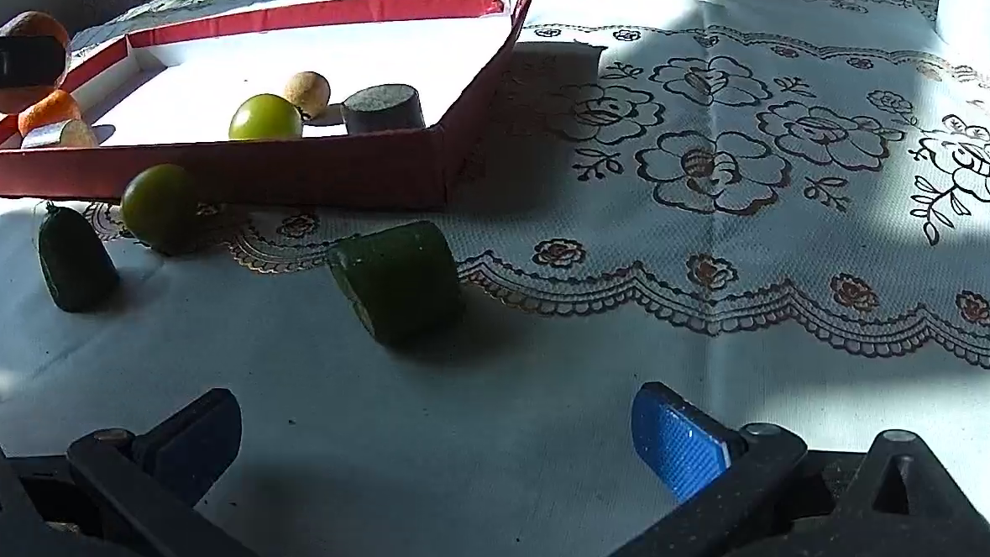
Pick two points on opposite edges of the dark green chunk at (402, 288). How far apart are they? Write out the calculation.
Physical size: about 3.4 cm
Endpoints: (379, 231), (422, 338)
Size in pixels = sqrt((422 - 379)^2 + (338 - 231)^2) = 115 px
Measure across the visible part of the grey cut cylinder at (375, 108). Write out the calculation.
Physical size: about 3.2 cm
Endpoints: (342, 112), (420, 104)
Size in pixels = sqrt((420 - 342)^2 + (112 - 104)^2) = 78 px
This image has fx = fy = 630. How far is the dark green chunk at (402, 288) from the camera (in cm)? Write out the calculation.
Distance = focal length * physical size / size in pixels = 630 * 3.4 / 115 = 18.6 cm
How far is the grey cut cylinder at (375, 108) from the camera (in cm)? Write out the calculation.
Distance = focal length * physical size / size in pixels = 630 * 3.2 / 78 = 25.8 cm
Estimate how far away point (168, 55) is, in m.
0.444
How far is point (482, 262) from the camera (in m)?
0.215
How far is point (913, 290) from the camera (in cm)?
17.0
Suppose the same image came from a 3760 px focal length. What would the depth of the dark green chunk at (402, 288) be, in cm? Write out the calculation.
Distance = focal length * physical size / size in pixels = 3760 * 3.4 / 115 = 111.2 cm
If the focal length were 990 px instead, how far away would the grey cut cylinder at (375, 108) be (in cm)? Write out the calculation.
Distance = focal length * physical size / size in pixels = 990 * 3.2 / 78 = 40.6 cm
